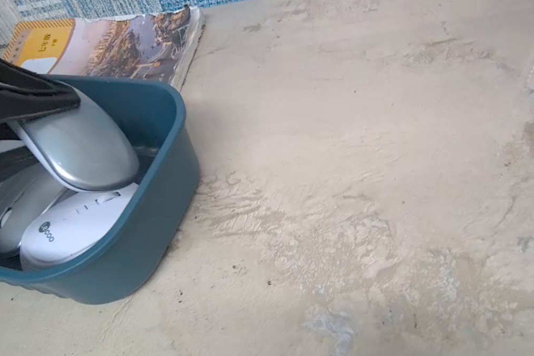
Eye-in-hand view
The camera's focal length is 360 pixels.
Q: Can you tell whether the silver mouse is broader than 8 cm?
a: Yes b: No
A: b: No
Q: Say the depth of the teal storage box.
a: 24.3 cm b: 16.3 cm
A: a: 24.3 cm
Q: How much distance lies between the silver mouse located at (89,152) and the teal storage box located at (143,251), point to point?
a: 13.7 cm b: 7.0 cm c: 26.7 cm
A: b: 7.0 cm
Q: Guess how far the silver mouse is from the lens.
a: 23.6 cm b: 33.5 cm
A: a: 23.6 cm
